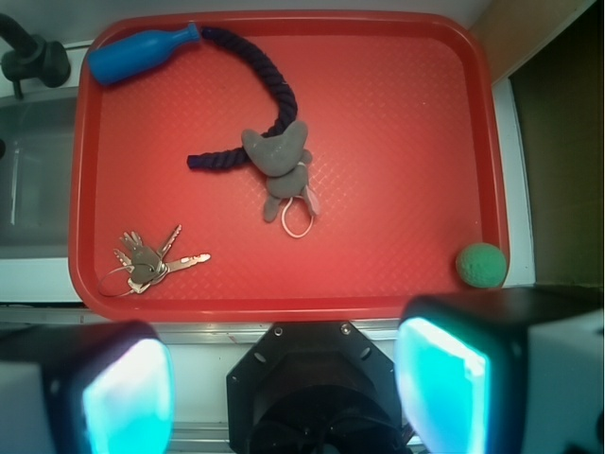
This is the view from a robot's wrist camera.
<question>How far back from the lens is the point at (397, 39)?</question>
<answer>Around 32.2 cm</answer>
<question>I'd like the distance from the camera to the point at (329, 38).</question>
<answer>Around 32.0 cm</answer>
<question>what depth is the point at (76, 299) at</question>
<answer>Around 30.0 cm</answer>
